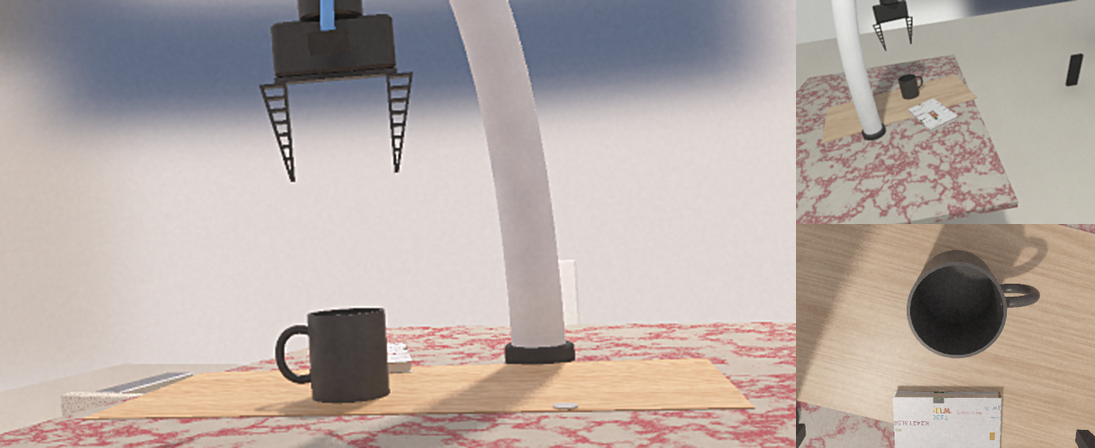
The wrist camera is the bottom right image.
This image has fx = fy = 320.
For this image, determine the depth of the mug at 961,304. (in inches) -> About 14.1 in.
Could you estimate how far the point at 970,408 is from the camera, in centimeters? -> About 39.5 cm.
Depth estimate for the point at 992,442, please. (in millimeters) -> About 410 mm.
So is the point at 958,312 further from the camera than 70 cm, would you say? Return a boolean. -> False
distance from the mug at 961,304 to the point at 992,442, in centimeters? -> About 17.3 cm.
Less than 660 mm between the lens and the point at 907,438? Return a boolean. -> True
